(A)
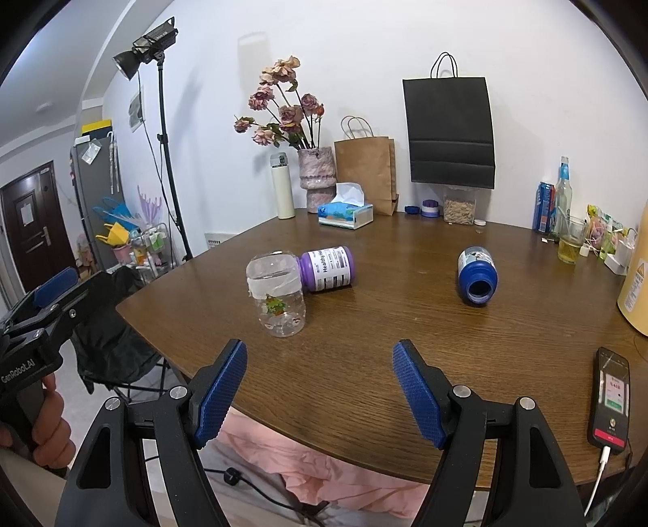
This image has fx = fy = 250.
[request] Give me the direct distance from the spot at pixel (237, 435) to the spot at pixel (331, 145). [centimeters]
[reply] 90.6
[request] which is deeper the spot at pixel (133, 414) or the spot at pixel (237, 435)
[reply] spot at pixel (237, 435)
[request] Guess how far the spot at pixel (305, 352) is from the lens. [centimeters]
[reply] 28.2
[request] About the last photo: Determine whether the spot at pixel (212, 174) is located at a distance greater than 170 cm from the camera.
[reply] nope
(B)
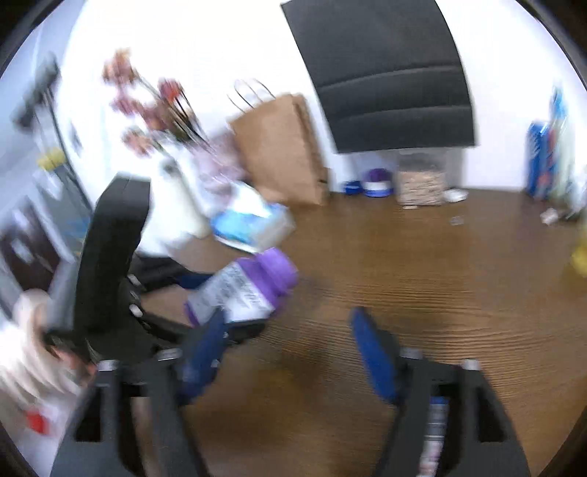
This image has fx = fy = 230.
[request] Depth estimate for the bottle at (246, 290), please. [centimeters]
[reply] 17.5
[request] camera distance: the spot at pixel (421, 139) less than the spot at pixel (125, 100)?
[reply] yep
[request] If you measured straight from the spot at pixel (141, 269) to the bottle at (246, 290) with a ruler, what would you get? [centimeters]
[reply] 9.9
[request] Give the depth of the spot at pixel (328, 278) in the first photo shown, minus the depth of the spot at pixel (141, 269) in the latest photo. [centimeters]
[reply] 20.1
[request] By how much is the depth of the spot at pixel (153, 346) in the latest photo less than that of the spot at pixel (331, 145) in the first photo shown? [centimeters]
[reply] 72.5
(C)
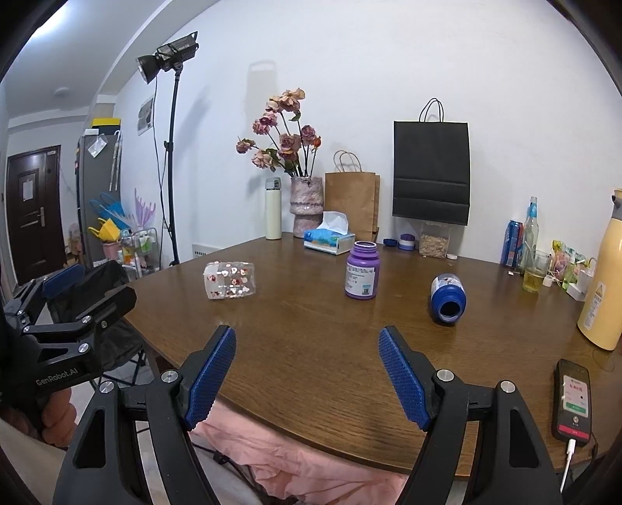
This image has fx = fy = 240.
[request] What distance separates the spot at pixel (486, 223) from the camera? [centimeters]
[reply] 66.6
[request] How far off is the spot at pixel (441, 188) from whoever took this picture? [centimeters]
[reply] 61.3
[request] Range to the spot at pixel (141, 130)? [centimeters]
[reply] 152.6
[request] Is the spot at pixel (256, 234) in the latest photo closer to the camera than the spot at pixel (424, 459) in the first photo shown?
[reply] nope
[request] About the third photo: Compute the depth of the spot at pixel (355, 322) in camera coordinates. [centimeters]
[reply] 35.5
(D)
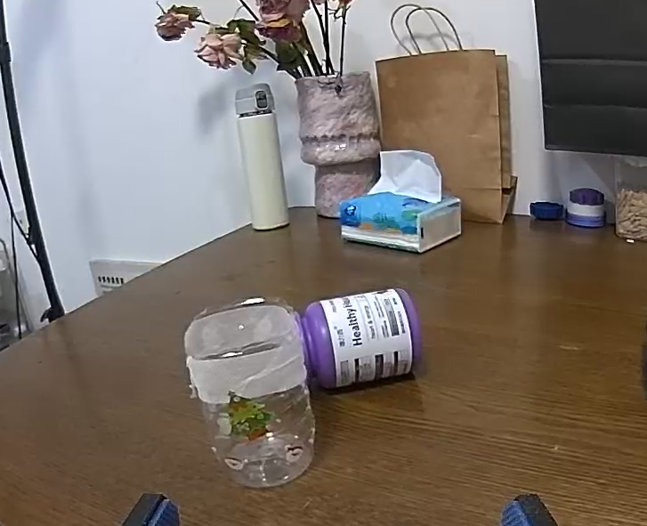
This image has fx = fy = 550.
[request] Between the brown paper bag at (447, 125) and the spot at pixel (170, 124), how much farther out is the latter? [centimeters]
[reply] 37.5
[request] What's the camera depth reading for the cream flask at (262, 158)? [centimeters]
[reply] 85.0
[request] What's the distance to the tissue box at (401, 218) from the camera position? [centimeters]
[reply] 67.4
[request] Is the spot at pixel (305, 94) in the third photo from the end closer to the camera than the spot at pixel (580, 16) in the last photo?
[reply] yep
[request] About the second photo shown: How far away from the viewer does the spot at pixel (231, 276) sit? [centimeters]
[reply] 18.3
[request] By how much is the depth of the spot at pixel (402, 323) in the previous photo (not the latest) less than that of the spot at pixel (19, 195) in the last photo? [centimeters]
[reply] 127.0
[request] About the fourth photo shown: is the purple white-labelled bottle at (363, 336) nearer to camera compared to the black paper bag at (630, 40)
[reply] yep
